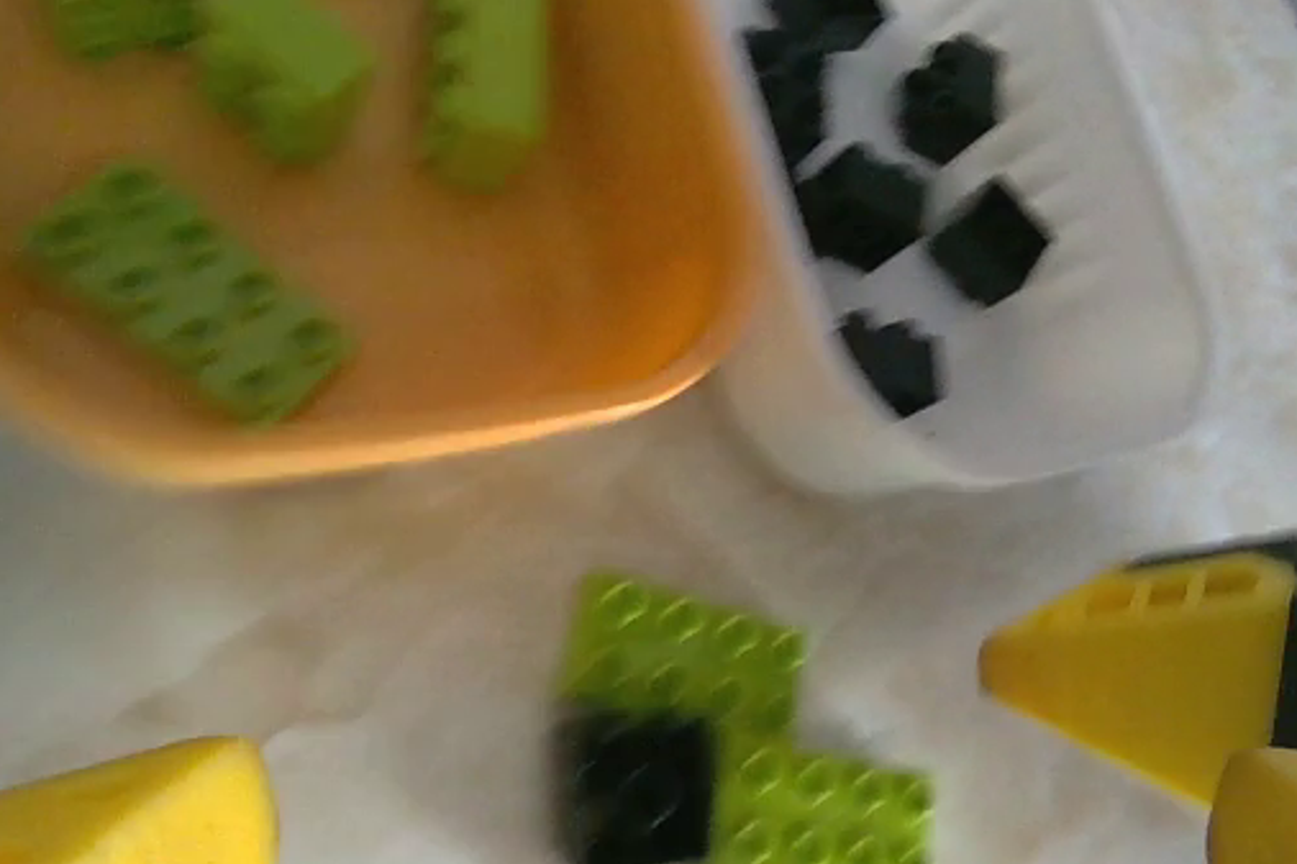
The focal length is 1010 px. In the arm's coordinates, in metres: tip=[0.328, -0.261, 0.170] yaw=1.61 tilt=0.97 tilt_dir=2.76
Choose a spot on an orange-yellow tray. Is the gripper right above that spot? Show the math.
Orange-yellow tray: pixel (701, 293)
Where the gripper would land: (373, 821)
Error right in the picture ≈ 0.046 m
Error up in the picture ≈ 0.114 m
Picture right, in the arm's axes = (cos(yaw), sin(yaw)) = (cos(1.61), sin(1.61)) = (-0.039, 0.999)
Picture up, in the arm's axes = (-sin(yaw), cos(yaw)) = (-0.999, -0.039)
Move = error right × picture right + error up × picture up = 0.046 × (-0.039, 0.999) + 0.114 × (-0.999, -0.039) = (-0.116, 0.042) m
Goal = tip + move = (0.328, -0.261) + (-0.116, 0.042) = (0.212, -0.219) m
Length of the move = √((-0.116)² + 0.042²) = 0.123 m
Lined up (within 0.02 m)? 0.123 ≥ 0.02, so no
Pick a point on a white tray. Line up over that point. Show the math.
White tray: pixel (1098, 396)
Where the gripper would land: (373, 821)
Error right in the picture ≈ 0.213 m
Error up in the picture ≈ 0.138 m
Picture right, in the arm's axes = (cos(yaw), sin(yaw)) = (cos(1.61), sin(1.61)) = (-0.039, 0.999)
Picture up, in the arm's axes = (-sin(yaw), cos(yaw)) = (-0.999, -0.039)
Move = error right × picture right + error up × picture up = 0.213 × (-0.039, 0.999) + 0.138 × (-0.999, -0.039) = (-0.146, 0.207) m
Goal = tip + move = (0.328, -0.261) + (-0.146, 0.207) = (0.182, -0.054) m
Length of the move = √((-0.146)² + 0.207²) = 0.253 m
Lined up before the move (within 0.02 m)? 0.253 ≥ 0.02, so no
